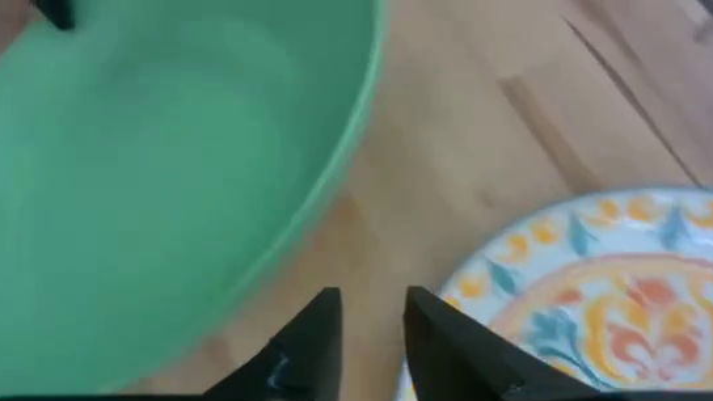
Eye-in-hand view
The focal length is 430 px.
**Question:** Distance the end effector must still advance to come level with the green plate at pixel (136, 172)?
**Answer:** 0.12 m

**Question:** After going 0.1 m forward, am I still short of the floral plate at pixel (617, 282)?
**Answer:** nope

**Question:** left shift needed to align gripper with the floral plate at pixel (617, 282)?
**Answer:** nope

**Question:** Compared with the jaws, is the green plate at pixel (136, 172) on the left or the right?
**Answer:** left

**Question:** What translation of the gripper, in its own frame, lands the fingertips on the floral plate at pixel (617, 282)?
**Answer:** 0.10 m to the right; 0.02 m down; 0.06 m forward

